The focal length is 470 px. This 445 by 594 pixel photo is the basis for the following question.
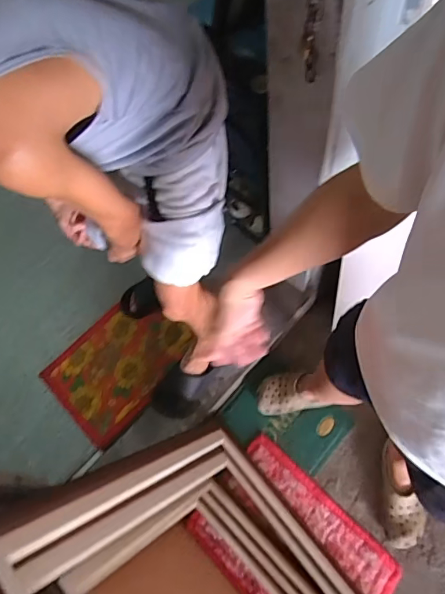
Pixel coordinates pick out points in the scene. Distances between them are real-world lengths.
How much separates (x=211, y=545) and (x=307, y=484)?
290mm

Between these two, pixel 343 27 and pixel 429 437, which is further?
pixel 343 27

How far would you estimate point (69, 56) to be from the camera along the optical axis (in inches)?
22.43

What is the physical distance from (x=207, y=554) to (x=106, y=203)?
39.01 inches

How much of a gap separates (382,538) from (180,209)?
3.281 feet

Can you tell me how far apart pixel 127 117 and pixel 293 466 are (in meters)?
1.058

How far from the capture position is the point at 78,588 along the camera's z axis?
767 mm

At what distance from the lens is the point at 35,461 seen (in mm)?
1545

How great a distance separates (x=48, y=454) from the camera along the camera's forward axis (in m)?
1.544

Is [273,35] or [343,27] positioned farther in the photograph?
[273,35]

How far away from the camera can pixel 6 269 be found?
1681 millimetres

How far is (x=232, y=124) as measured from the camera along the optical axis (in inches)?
41.95

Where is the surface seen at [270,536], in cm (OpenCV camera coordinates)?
(13.2, 59.5, 130.6)

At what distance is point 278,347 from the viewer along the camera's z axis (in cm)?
146.1

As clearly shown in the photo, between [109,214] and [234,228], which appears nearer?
[109,214]

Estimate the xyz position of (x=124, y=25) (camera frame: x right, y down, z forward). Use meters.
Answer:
(-0.139, -0.397, 0.627)

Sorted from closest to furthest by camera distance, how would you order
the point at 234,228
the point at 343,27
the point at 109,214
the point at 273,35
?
the point at 343,27, the point at 273,35, the point at 109,214, the point at 234,228

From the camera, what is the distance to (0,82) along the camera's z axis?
0.520 m

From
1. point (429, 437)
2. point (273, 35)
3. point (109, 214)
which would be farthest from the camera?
point (109, 214)

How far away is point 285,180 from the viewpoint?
3.334ft

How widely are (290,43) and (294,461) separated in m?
1.114

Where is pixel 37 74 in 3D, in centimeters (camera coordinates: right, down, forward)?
(-22.4, -27.7, 54.6)

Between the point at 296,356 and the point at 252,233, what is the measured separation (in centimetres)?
46.9
